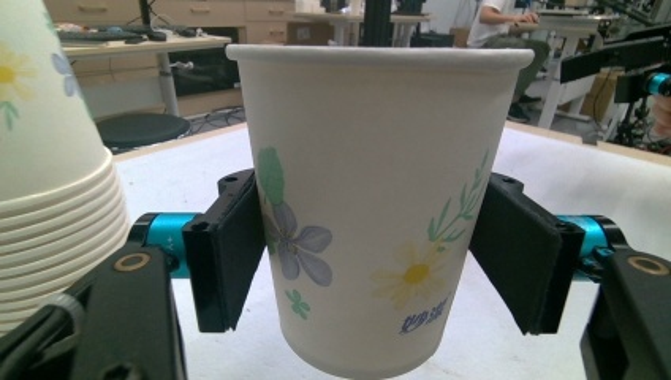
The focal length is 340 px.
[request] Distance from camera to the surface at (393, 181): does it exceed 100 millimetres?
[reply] No
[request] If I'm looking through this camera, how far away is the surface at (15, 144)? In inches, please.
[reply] ~4.7 inches
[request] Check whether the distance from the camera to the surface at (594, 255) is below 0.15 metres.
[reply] Yes
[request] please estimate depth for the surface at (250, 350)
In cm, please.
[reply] ~18.6 centimetres
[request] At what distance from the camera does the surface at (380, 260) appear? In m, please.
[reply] ~0.075 metres
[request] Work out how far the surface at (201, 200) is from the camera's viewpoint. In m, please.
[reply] ~0.321 metres
